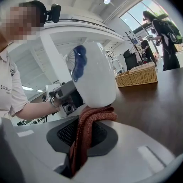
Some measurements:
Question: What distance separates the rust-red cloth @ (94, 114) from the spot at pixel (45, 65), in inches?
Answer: Close to 121.5 in.

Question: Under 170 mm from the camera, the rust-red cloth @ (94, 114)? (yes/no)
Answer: Yes.

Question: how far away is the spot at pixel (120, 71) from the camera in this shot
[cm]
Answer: 198.4 cm from the camera.

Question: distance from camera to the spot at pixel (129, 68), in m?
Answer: Roughly 1.195 m from the viewpoint.

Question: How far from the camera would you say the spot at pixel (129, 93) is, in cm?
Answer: It's about 29.6 cm away.

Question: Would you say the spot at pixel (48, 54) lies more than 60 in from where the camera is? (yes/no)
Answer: No.

